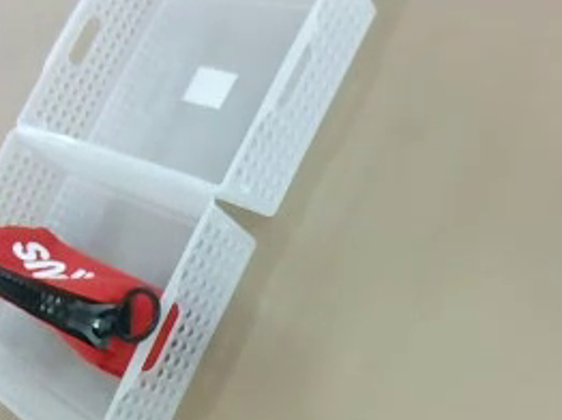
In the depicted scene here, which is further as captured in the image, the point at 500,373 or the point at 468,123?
the point at 468,123

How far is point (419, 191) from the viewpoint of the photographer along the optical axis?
536mm

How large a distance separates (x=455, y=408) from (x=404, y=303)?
0.081m

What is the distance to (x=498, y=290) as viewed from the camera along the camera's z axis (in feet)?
1.561

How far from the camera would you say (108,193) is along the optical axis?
710 millimetres

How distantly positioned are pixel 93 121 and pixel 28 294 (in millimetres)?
252

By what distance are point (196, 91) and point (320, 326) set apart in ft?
0.891

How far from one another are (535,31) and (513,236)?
0.161m

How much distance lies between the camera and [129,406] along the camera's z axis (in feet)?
1.716

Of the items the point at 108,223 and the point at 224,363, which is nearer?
the point at 224,363

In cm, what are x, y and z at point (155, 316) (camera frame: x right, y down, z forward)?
(-8.5, 7.1, 52.1)

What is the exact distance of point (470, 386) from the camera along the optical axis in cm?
46.0

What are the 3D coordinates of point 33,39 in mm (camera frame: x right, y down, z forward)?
(-299, -215, 909)

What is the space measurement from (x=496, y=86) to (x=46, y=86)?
42.0 centimetres

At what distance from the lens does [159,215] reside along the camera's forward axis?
2.173 feet

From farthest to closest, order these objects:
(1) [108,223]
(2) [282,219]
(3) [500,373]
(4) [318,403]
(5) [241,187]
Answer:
(1) [108,223] → (2) [282,219] → (5) [241,187] → (4) [318,403] → (3) [500,373]

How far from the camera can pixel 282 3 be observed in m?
0.686

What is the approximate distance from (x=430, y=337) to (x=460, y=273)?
4.6 centimetres

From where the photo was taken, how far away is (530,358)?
1.468 ft

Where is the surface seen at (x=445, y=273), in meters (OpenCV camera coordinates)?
(0.107, 0.040, 0.501)

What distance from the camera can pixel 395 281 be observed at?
0.518 metres

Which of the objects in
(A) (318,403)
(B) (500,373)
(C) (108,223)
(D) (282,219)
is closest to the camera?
(B) (500,373)

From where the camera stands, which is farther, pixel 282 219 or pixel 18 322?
pixel 18 322
